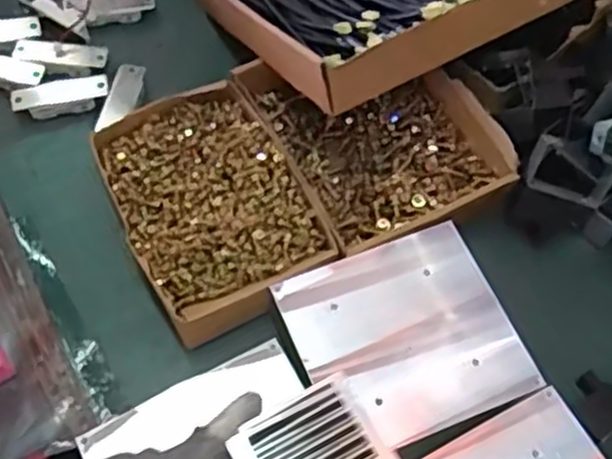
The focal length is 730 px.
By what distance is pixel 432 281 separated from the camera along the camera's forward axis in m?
0.58

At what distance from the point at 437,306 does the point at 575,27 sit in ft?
1.05

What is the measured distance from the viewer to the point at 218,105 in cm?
66.2

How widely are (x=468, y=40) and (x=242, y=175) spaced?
0.22 metres

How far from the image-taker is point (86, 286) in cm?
61.2

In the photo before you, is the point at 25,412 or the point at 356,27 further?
the point at 356,27

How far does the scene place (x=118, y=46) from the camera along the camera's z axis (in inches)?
29.29

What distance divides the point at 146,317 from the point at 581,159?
1.289ft

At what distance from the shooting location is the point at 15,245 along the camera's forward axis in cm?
63.6

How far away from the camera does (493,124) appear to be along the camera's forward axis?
0.65 m

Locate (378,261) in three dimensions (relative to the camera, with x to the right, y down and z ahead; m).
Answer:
(0.057, 0.025, 0.581)

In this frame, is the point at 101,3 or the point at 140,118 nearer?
the point at 140,118

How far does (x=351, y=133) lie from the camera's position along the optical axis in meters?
0.69

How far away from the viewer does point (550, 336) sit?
0.62m

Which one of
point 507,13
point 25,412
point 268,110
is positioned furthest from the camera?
point 268,110

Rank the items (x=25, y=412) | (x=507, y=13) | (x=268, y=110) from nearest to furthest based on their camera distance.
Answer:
1. (x=25, y=412)
2. (x=507, y=13)
3. (x=268, y=110)

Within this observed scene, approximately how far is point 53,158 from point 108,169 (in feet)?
0.24

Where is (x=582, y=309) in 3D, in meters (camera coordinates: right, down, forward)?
(0.236, 0.068, 0.635)

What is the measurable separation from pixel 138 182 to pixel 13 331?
16.0cm

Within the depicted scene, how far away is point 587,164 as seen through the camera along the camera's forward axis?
64.4 cm

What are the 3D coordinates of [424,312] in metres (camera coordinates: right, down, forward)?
(0.091, 0.064, 0.571)

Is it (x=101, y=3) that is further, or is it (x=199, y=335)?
(x=101, y=3)

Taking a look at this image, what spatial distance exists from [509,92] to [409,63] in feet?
0.45
